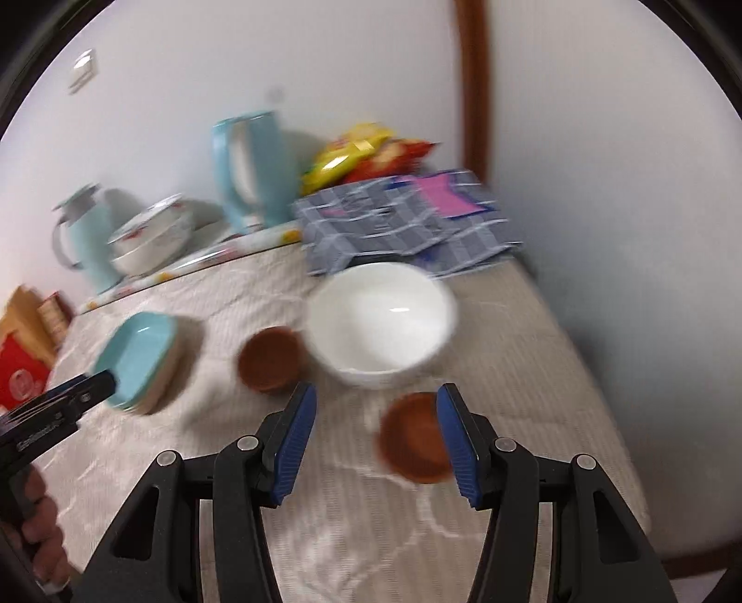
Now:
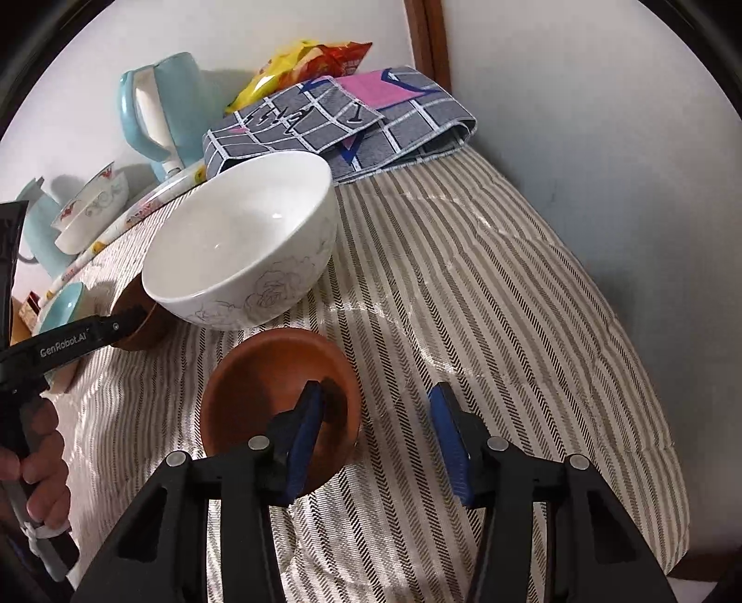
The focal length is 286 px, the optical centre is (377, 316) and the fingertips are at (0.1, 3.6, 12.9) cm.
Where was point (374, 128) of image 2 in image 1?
[450, 237]
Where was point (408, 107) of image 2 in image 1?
[472, 220]
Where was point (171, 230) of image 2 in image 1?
[317, 310]
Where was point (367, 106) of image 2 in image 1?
[443, 215]
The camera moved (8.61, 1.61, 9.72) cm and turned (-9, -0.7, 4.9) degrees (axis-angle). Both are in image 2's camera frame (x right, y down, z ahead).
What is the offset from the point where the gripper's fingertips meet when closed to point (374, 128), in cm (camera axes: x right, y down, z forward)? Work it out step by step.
Match in image 1: (450, 237)
Lens distortion: large, but it has little effect on this depth
Without the rotation = (450, 237) rotated by (9, 0.7, -4.9) degrees = (449, 179)
Shift in x = 449 - 374 = 75 px
Pixels from centre = 449 - 377 = 72 px
Depth = (focal length · move right - pixels from centre · move ahead) / shift = (286 · 8.61 - 72 · 9.72) / 75 = (2462.46 - 699.84) / 75 = 1762.62 / 75 = 23.5 cm
Right of the camera ≈ -0.3 cm
Down from the camera ≈ -18.3 cm
From the fingertips = (right, down, depth) - fingertips = (-0.3, -18.3, 23.5) - (0.1, 3.6, 12.9) = (-0.4, -21.9, 10.6) cm
Between the fingers? no
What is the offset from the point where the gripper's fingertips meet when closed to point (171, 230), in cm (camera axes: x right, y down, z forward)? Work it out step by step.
Match in image 1: (317, 310)
Lens distortion: too large to triangulate
Estimated depth ≈ 14.5 cm
Right of the camera ≈ -13.5 cm
Down from the camera ≈ -5.6 cm
From the fingertips = (right, down, depth) - fingertips = (-13.5, -5.6, 14.5) - (0.1, 3.6, 12.9) = (-13.6, -9.2, 1.6) cm
Between the fingers? no
